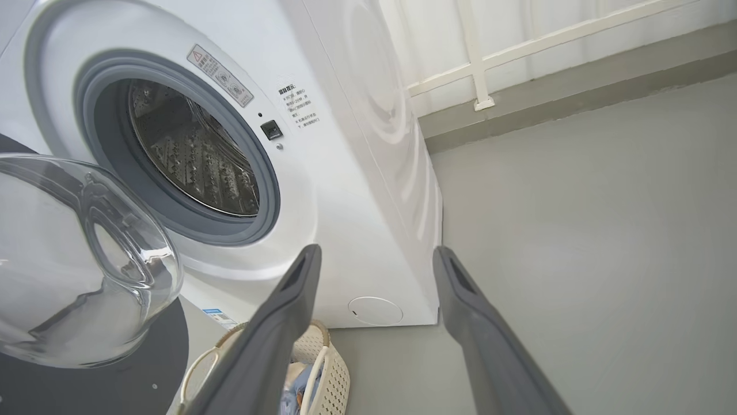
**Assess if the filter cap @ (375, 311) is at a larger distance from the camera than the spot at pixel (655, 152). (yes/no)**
No

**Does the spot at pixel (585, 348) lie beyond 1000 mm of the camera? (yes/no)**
No

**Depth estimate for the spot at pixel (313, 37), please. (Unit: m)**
0.291 m

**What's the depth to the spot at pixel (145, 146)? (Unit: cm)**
51.3 cm

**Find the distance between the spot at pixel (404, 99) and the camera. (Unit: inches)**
23.7 in

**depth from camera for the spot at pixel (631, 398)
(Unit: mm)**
340 mm

